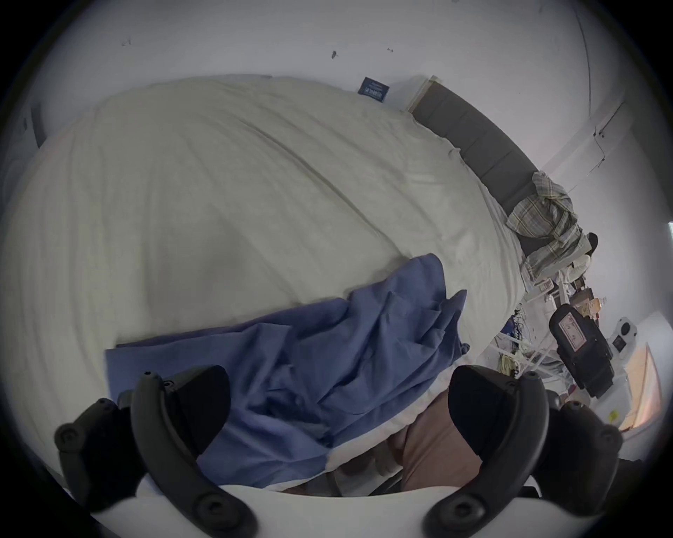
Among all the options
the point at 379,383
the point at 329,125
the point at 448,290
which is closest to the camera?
the point at 379,383

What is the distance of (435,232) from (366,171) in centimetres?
19.5

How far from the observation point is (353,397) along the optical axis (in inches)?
7.09

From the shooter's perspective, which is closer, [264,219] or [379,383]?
[379,383]

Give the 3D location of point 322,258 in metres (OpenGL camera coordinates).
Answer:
(-0.019, 0.014, -0.251)

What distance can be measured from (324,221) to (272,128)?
257 mm

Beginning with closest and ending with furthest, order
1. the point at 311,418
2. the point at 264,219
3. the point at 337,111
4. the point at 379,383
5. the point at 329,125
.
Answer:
the point at 311,418 < the point at 379,383 < the point at 264,219 < the point at 329,125 < the point at 337,111

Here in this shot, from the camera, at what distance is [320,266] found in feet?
0.803

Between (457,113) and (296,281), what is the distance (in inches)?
45.03

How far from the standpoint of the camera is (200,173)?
22.5 centimetres

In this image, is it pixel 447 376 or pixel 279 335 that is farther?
pixel 447 376

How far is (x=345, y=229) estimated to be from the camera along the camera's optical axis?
28.6cm

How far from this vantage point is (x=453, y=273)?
1.176ft

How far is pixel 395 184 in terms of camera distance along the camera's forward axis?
1.314 ft

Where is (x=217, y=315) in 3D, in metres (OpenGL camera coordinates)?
(-0.119, -0.045, -0.173)

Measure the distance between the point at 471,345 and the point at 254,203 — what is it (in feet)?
1.457

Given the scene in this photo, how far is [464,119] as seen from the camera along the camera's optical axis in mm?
669

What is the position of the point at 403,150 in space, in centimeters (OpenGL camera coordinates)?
(20.4, 36.7, -52.4)

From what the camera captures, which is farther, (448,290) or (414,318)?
(448,290)

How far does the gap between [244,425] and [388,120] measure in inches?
38.10

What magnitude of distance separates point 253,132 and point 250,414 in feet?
1.432

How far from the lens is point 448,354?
9.17 inches

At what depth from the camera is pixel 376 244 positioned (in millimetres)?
300
